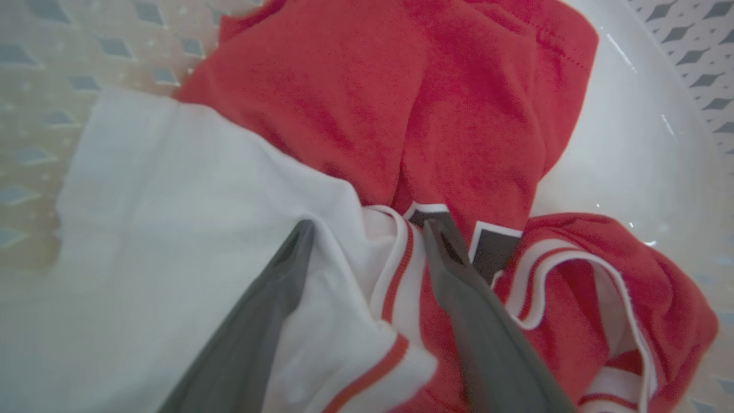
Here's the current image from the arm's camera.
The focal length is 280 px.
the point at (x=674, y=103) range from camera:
0.139 m
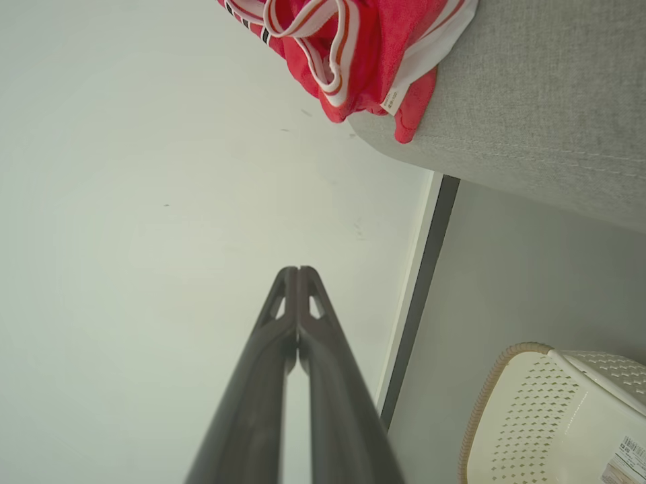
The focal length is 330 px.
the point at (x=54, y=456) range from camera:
0.768 m
